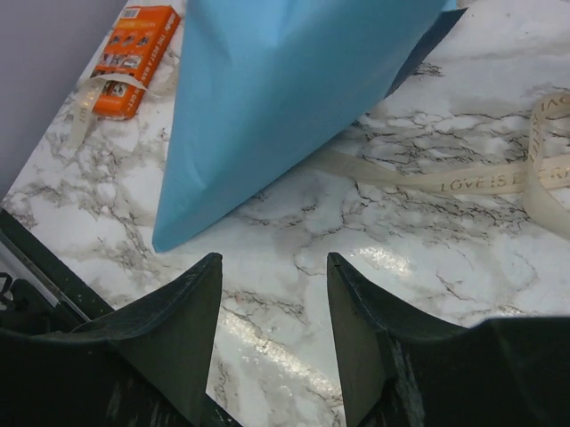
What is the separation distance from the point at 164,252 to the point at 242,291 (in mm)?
115

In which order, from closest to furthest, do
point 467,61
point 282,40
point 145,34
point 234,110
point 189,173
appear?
point 282,40
point 234,110
point 189,173
point 467,61
point 145,34

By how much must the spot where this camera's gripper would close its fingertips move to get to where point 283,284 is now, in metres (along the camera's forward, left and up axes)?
(0.185, -0.003, -0.046)

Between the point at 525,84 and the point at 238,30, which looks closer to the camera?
the point at 238,30

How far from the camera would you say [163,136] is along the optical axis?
0.459 meters

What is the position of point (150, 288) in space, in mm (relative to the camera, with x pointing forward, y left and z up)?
(394, 155, -83)

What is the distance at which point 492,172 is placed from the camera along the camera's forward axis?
293 mm

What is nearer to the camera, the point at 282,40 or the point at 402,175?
the point at 282,40

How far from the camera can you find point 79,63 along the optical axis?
595 millimetres

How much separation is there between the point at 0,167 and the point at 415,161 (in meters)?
0.637

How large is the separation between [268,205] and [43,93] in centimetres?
47.3

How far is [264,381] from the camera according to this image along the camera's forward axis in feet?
1.028

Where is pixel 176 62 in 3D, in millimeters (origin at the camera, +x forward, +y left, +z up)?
(495, 157, 218)

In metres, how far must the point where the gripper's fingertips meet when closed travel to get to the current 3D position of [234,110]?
0.101

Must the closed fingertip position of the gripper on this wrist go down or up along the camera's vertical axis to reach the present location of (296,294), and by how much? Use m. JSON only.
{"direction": "down", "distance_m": 0.054}

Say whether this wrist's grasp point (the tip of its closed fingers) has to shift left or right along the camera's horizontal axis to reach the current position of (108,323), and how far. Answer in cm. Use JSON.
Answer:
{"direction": "left", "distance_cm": 3.4}

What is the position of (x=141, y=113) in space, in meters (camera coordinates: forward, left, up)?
(0.491, 0.207, 0.144)

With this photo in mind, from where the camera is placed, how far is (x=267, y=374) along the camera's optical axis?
0.314 m

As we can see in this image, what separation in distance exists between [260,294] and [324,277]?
66 millimetres

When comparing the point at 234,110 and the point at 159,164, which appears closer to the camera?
the point at 234,110

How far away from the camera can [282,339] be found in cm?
31.9

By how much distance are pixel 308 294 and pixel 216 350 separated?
10.8cm

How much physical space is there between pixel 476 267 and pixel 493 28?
0.759ft

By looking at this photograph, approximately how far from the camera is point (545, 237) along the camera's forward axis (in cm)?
26.3

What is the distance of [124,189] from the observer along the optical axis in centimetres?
45.8

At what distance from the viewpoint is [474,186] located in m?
0.295

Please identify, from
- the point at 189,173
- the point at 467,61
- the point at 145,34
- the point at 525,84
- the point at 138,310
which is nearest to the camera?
the point at 138,310
